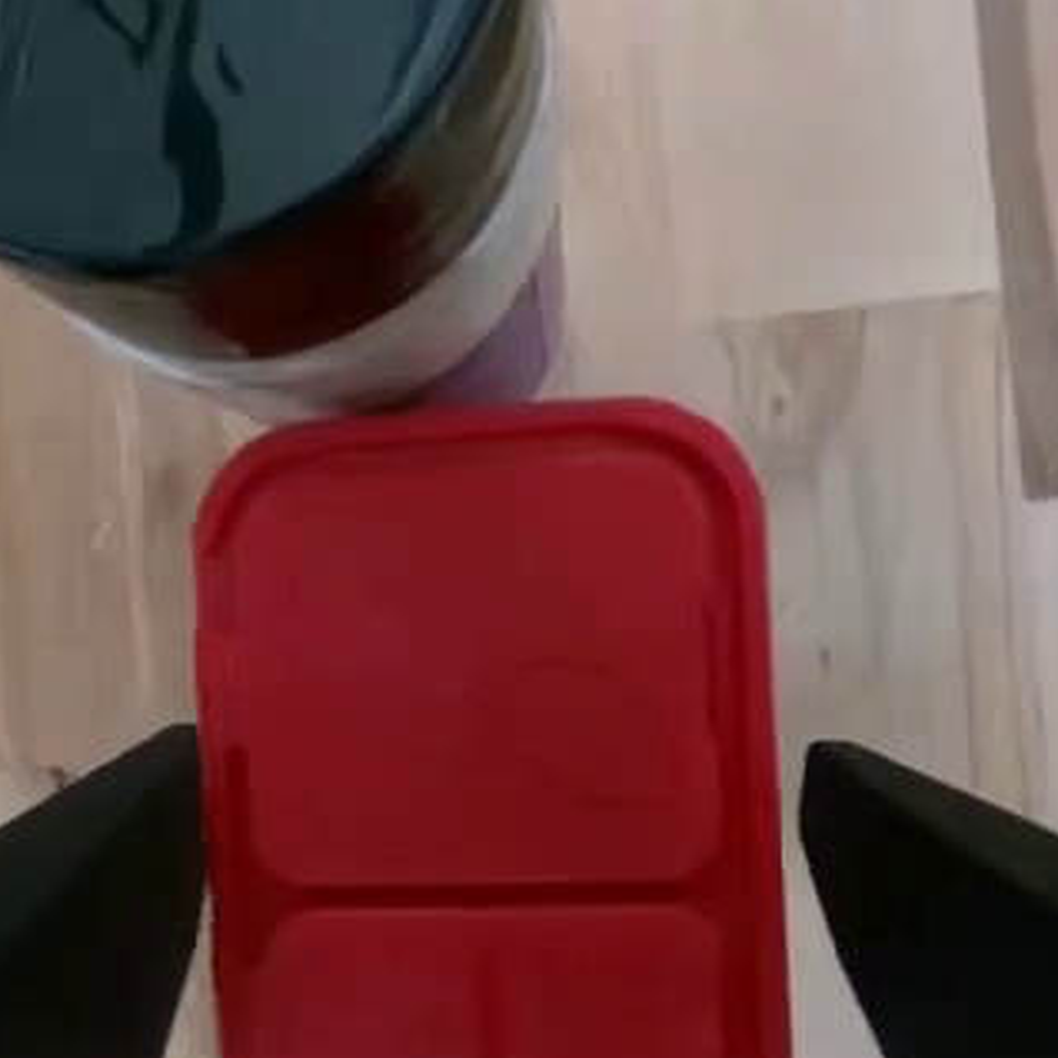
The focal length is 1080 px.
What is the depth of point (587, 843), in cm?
8.6
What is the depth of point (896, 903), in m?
0.09
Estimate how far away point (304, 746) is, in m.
0.09
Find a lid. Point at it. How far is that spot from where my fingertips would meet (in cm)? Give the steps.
Where the fingertips would meet: at (517, 784), depth ≈ 10.9 cm
Lid: at (494, 766), depth ≈ 8.7 cm
Ahead = object depth − fingertip depth = 8.7 − 10.9 = -2.2 cm
Right of the fingertips ≈ -0.4 cm
Down from the fingertips ≈ -0.5 cm
Straight-line distance = √(ahead² + right² + down²) = √((-2.2)² + (-0.4)² + (-0.5)²) = 2.3 cm
